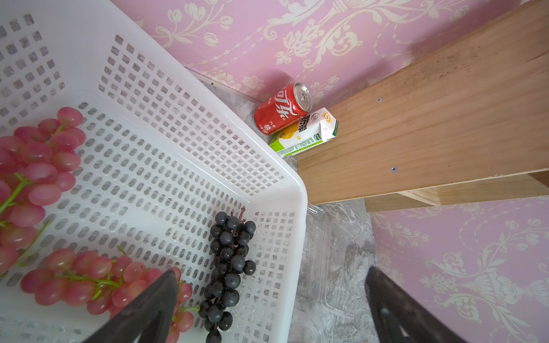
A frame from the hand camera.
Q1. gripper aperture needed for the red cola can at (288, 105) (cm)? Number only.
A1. 6.1

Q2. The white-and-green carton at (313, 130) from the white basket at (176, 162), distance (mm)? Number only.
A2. 237

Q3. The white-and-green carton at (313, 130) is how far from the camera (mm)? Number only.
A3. 358

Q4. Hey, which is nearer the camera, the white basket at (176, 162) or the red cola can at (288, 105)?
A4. white basket

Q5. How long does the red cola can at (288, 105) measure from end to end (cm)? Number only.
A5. 12.1

